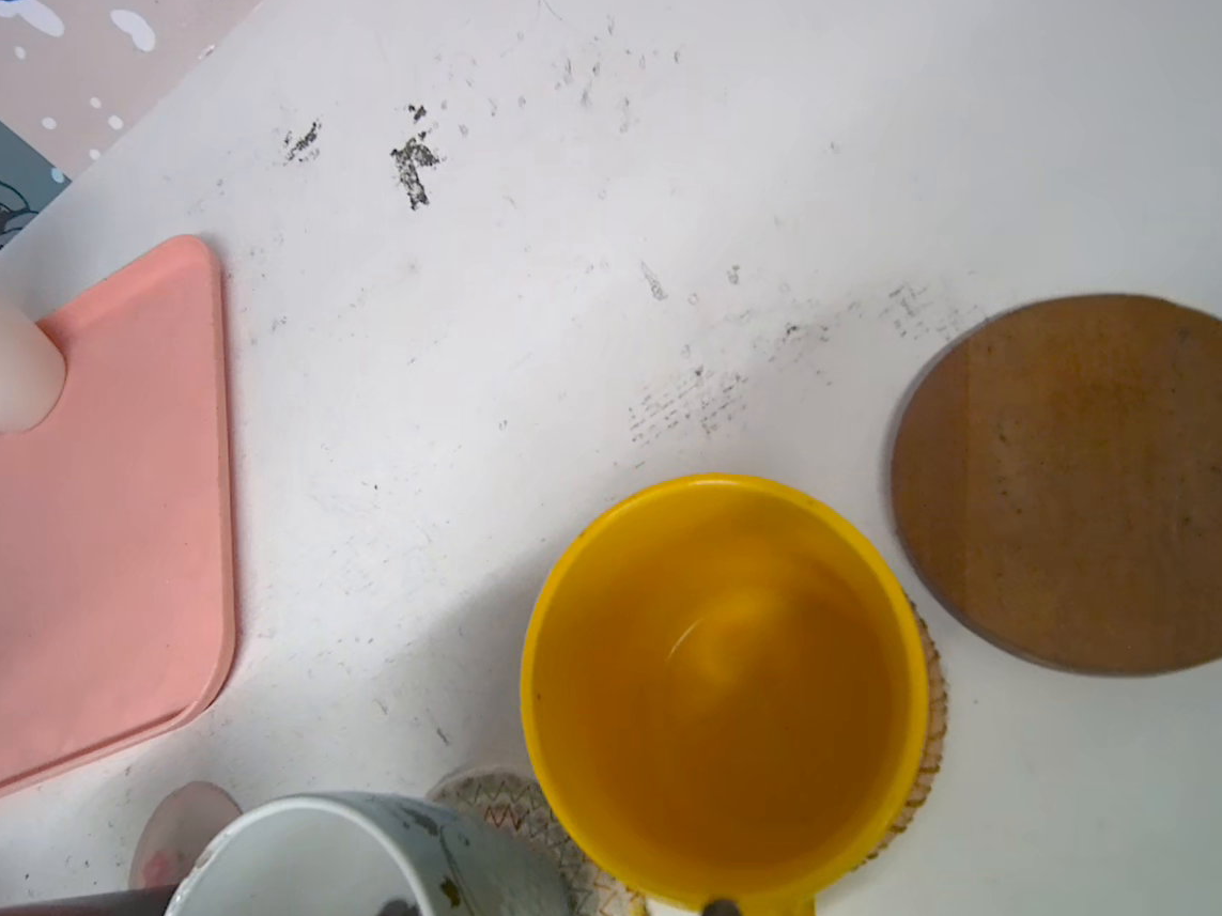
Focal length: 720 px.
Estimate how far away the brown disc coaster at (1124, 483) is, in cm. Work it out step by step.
True size ≈ 10.9 cm
Edges: (1119, 294), (1119, 676)
Size in the image = 676 − 294 = 382 px
Distance = focal length × true size / size in the image = 720 × 10.9 / 382 = 20.5 cm
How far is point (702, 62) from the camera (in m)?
0.324
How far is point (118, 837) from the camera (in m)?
0.327
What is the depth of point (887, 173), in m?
0.274
